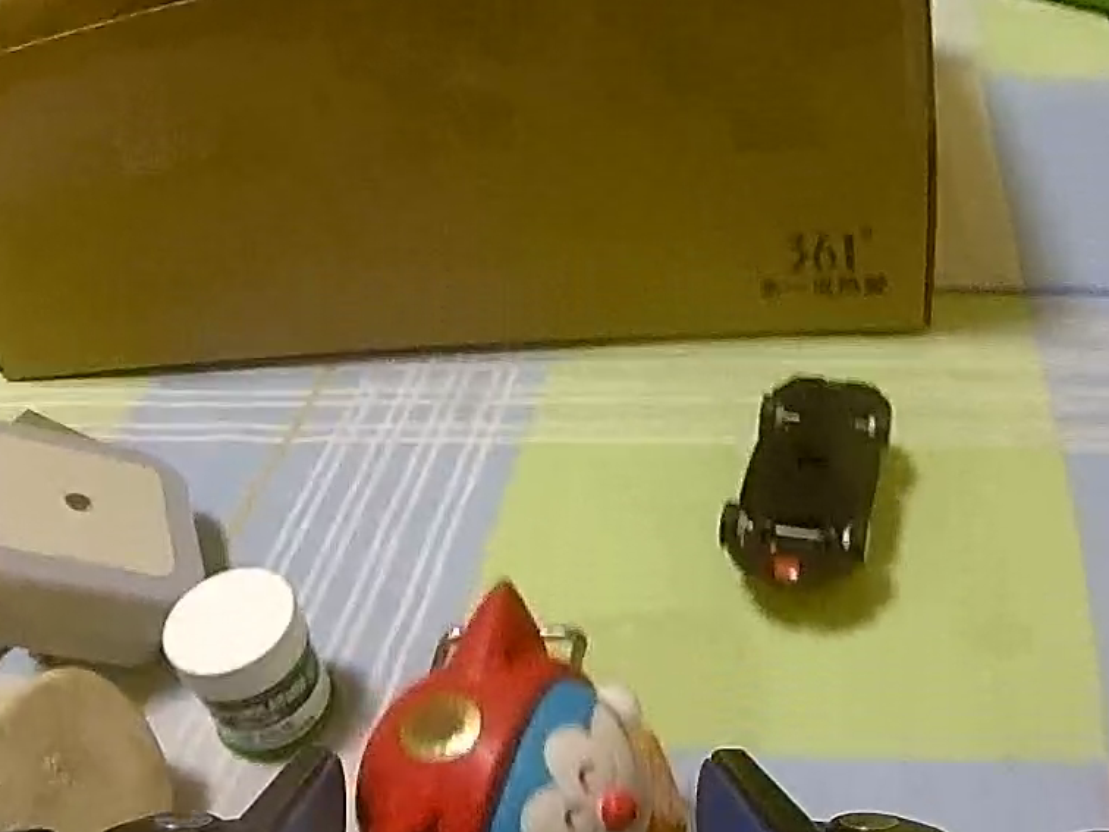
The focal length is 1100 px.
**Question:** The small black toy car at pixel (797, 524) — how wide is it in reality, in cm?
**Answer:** 3.1 cm.

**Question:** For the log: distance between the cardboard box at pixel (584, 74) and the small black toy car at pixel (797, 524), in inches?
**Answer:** 5.0 in.

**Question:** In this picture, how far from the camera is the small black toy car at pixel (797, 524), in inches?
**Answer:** 9.4 in.

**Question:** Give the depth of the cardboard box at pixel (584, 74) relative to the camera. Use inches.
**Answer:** 10.5 in.

